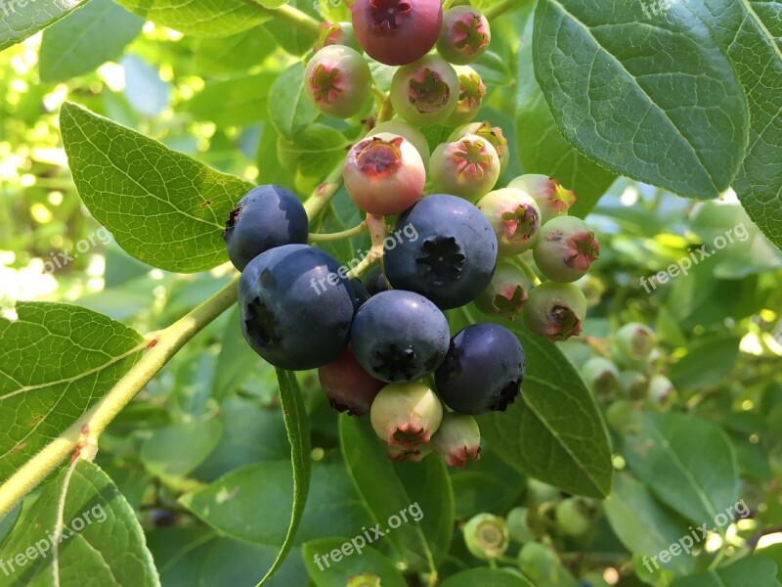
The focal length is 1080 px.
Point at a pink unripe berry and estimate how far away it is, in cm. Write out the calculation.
Pixel: (384, 174)
Endpoints: (377, 134), (391, 214)
Apparent span = sqrt((391 - 377)^2 + (214 - 134)^2) = 81 px
Actual span ≈ 1.0 cm
Depth = focal length * actual span / apparent span = 1080 * 1.0 / 81 = 13.3 cm
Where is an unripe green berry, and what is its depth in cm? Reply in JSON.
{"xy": [406, 414], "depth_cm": 13.6}
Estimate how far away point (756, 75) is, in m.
0.146
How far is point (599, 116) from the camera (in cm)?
14.6
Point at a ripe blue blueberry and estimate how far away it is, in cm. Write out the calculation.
Pixel: (295, 307)
Endpoints: (276, 248), (315, 367)
Apparent span = sqrt((315 - 276)^2 + (367 - 248)^2) = 125 px
Actual span ≈ 1.5 cm
Depth = focal length * actual span / apparent span = 1080 * 1.5 / 125 = 13.0 cm
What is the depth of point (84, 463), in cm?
13.6
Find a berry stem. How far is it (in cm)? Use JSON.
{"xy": [375, 248], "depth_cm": 14.2}
